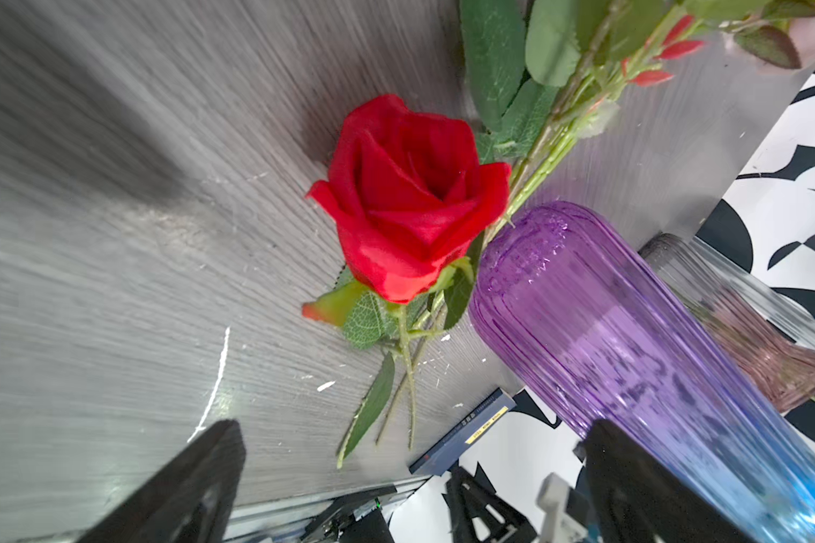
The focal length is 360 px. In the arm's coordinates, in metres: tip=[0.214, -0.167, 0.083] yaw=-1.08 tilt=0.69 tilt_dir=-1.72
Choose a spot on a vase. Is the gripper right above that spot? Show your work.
Vase: at (575, 311)
Where the gripper would land: (293, 246)
Error right in the picture ≈ 0.121 m
Error up in the picture ≈ -0.070 m
Picture right, in the arm's axes = (cos(yaw), sin(yaw)) = (cos(-1.08), sin(-1.08)) = (0.471, -0.882)
Picture up, in the arm's axes = (-sin(yaw), cos(yaw)) = (0.882, 0.471)
Move = error right · picture right + error up · picture up = 0.121 · (0.471, -0.882) + (-0.070) · (0.882, 0.471) = (-0.005, -0.140) m
Target = tip + move = (0.214, -0.167) + (-0.005, -0.140) = (0.209, -0.307) m
Length of the move = √((-0.005)² + (-0.140)²) = 0.140 m
Lined up (within 0.02 m)? 0.140 ≥ 0.02, so no
